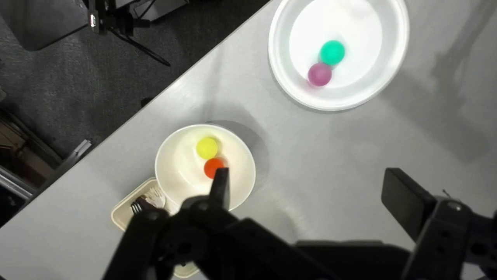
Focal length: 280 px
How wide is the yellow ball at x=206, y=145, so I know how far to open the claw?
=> 3.9 cm
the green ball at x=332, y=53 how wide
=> 3.8 cm
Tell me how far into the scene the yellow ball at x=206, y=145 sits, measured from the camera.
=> 51.7 cm
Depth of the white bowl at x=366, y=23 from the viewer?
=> 46.9 cm
